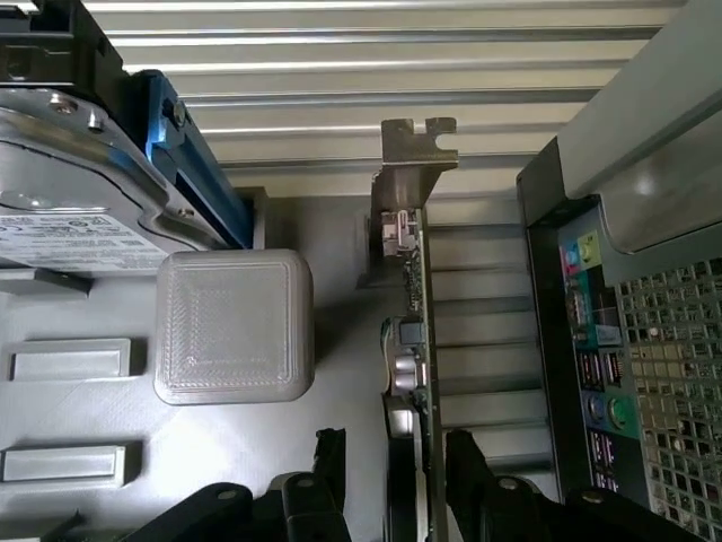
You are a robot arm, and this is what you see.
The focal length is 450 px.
The nearer to the camera, of the grey tray at pixel column 235, row 328 and the gpu at pixel column 408, row 340, is the grey tray.
Pixel column 553, row 400 lies at roughly 208 millimeters from the camera.
Given pixel column 547, row 87 and pixel column 99, row 291, the farther one from the lens is pixel column 547, row 87.
The depth of pixel column 440, row 265 is 236 millimeters.
In camera coordinates, pixel column 511, row 151 has a depth of 249 millimeters.
Judging by eye, pixel column 357, row 365 is 219 millimeters from the camera.
